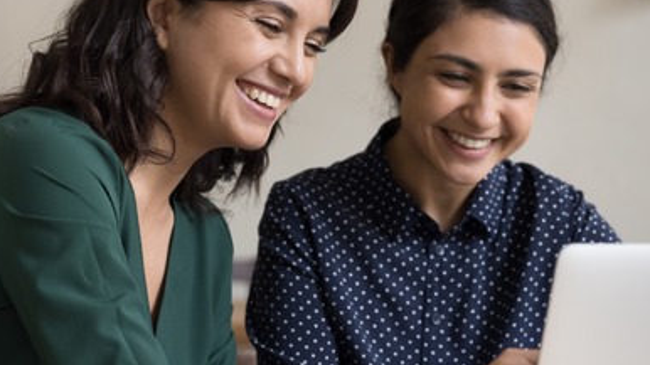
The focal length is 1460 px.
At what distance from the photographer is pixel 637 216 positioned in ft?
12.9

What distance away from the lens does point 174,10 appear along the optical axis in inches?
58.0

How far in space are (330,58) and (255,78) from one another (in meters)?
2.79

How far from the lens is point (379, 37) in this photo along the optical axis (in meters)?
4.21

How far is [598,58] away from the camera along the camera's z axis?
3.95m

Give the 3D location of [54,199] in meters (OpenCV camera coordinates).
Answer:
(-0.21, 0.01, 1.16)

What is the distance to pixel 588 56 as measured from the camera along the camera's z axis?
13.0ft

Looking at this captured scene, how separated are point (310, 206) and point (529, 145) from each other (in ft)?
7.80

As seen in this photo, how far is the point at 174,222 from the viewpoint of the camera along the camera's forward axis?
155 cm

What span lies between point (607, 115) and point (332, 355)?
94.1 inches

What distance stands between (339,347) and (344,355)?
0.04 feet

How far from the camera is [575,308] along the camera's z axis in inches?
37.4

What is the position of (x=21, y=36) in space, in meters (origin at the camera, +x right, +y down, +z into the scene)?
(-0.97, -0.47, 4.77)

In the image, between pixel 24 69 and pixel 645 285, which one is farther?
pixel 24 69

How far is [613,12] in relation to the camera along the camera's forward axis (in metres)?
3.92

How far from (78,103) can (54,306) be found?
332 mm

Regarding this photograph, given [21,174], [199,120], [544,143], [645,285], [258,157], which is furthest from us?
[544,143]

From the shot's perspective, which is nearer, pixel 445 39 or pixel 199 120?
pixel 199 120

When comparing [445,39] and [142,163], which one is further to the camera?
[445,39]

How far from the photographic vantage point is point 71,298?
111 centimetres

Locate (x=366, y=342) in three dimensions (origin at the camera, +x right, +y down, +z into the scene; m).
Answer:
(0.05, 0.19, 1.73)

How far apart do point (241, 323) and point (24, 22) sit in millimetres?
2256

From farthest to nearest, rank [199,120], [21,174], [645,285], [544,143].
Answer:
[544,143] → [199,120] → [21,174] → [645,285]
